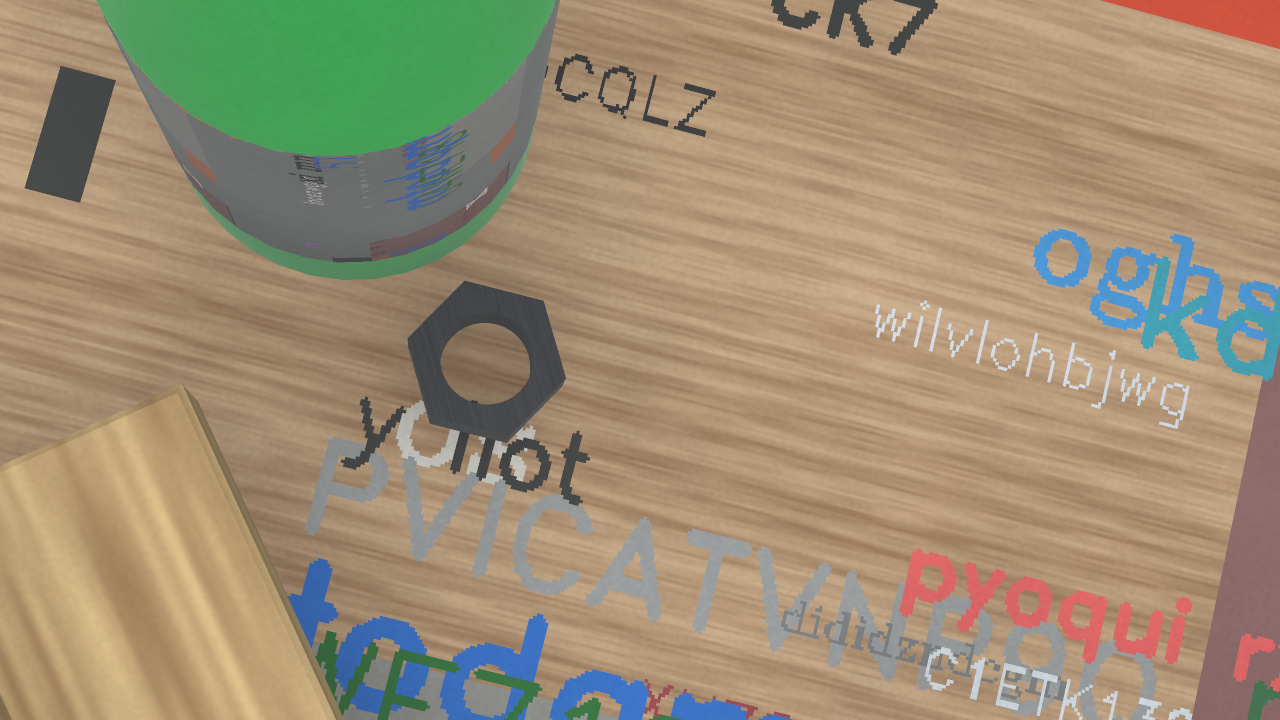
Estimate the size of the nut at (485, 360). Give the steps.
Actual span ≈ 2.2 cm
Opposite edges: (428, 418), (543, 303)
Span in the image = √((543 - 428)² + (418 - 303)²) = 163 px
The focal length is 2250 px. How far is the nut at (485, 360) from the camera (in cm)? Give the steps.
Depth = focal length · actual span / span in the image = 2250 · 2.2 / 163 = 30.4 cm
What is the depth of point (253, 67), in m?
0.217
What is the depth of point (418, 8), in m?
0.214
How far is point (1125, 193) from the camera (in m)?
0.329
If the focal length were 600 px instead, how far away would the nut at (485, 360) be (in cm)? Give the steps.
Depth = focal length · actual span / span in the image = 600 · 2.2 / 163 = 8.1 cm
